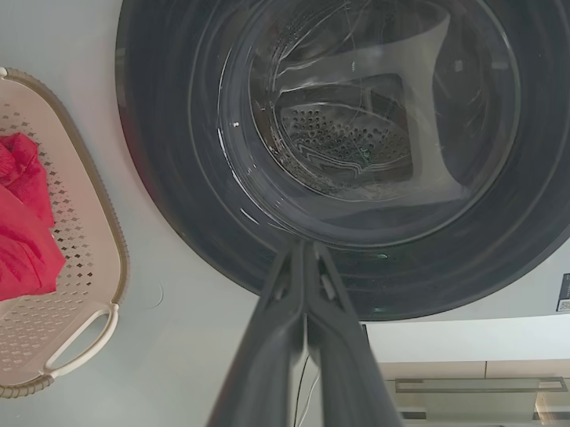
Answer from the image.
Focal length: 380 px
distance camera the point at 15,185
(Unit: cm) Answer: 41 cm.
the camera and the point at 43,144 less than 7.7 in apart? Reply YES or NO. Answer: NO.
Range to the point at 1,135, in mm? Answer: 400 mm.
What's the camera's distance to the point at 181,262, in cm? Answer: 48 cm.
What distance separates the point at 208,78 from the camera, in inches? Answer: 14 in.
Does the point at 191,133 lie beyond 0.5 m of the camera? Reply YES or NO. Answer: NO.
